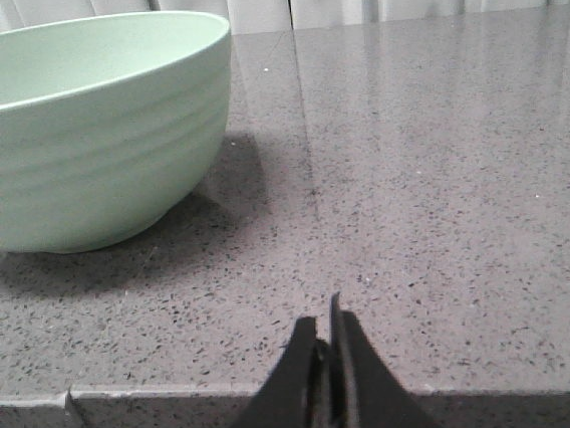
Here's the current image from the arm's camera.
1. Distance and direction, both horizontal and vertical, from the gripper's aim to the bowl at pixel (100, 129) (inches)?
3.6 inches left and 1.3 inches up.
2. Along the gripper's pointing direction, would the bowl at pixel (100, 129) lie beyond a 2 inches advance?
Yes.
